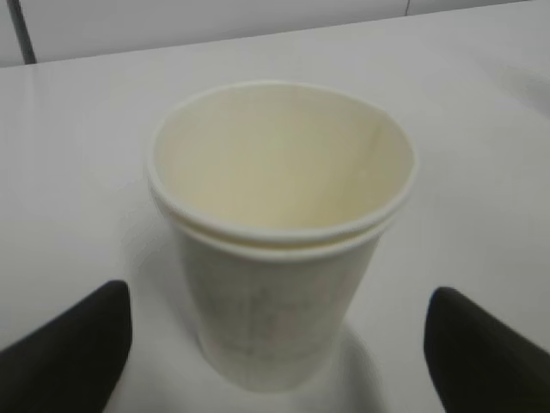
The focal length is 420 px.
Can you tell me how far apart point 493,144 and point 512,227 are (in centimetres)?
8.0

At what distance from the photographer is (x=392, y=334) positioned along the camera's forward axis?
164mm

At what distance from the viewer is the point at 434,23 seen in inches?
17.65

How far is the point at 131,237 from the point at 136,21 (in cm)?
22.5

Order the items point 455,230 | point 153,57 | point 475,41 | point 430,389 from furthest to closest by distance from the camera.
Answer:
point 475,41 → point 153,57 → point 455,230 → point 430,389

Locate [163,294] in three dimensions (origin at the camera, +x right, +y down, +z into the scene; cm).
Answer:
(-4.5, 4.1, 17.1)

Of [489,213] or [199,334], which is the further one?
[489,213]

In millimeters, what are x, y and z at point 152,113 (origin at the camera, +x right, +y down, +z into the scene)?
(-80, -52, 277)

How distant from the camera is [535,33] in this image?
1.484 ft

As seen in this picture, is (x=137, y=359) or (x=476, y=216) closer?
(x=137, y=359)

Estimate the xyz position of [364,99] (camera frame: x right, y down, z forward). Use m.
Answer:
(0.066, -0.068, 0.312)

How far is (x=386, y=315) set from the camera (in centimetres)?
17.1

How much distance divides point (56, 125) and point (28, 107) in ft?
0.097

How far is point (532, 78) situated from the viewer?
36.1 centimetres

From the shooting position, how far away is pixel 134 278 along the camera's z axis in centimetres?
17.6

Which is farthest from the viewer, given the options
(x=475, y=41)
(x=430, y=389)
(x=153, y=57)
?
(x=475, y=41)

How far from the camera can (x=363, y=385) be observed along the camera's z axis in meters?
0.148

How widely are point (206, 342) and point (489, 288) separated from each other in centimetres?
12.4

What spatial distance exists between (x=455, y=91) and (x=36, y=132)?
29.5 centimetres

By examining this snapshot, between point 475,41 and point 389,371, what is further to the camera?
point 475,41

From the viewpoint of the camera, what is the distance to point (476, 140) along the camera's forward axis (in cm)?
27.8

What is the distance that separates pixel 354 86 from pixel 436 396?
0.235m

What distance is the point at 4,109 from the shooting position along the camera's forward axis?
10.55 inches
